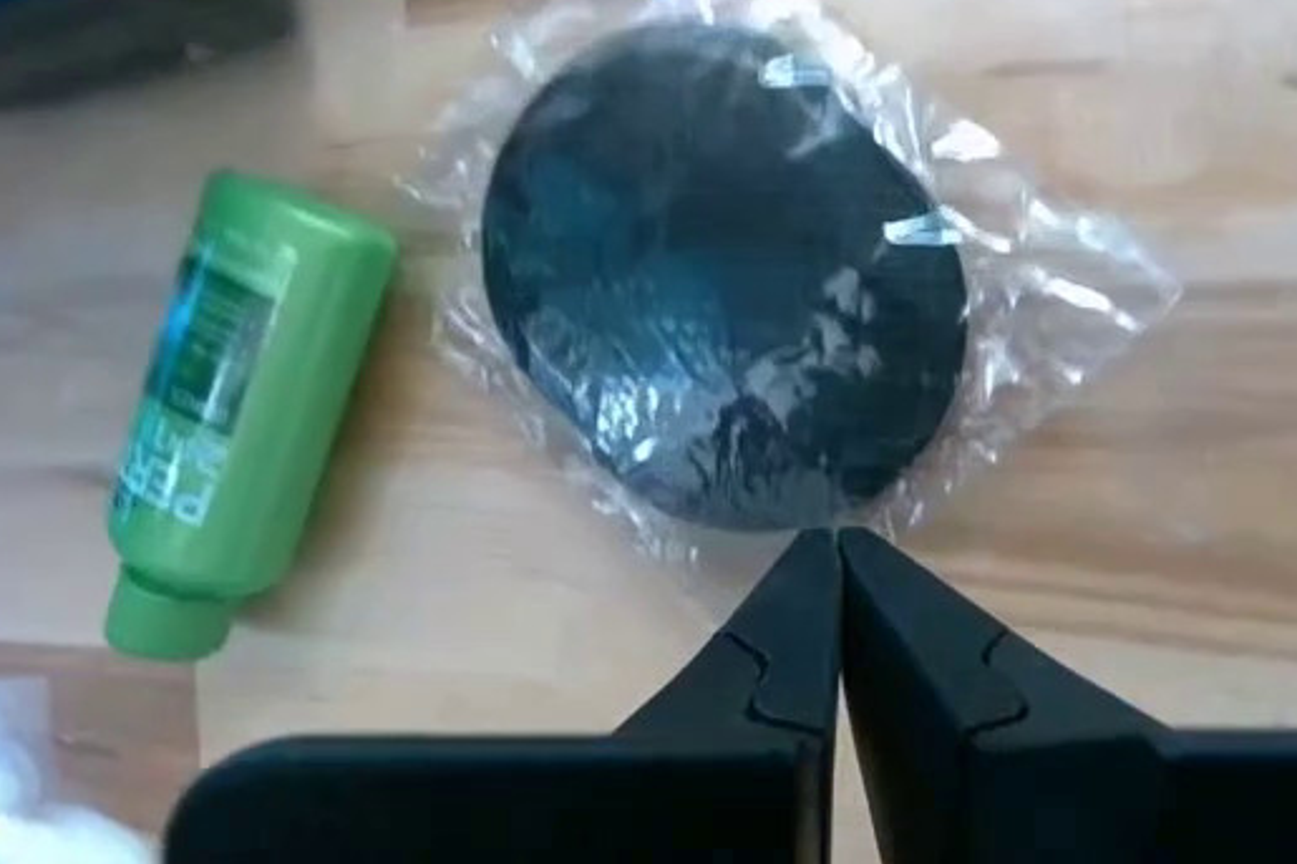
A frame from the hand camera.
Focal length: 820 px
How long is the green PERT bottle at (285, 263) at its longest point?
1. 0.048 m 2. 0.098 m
2
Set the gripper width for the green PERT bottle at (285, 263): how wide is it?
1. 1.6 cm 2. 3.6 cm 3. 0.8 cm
2
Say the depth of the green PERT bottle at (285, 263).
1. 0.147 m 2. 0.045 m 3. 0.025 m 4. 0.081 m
1
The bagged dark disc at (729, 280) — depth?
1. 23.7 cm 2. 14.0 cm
2
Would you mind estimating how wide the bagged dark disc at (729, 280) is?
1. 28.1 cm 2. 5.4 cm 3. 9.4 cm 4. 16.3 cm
3
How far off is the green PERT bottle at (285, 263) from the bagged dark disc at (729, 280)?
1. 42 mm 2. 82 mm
2
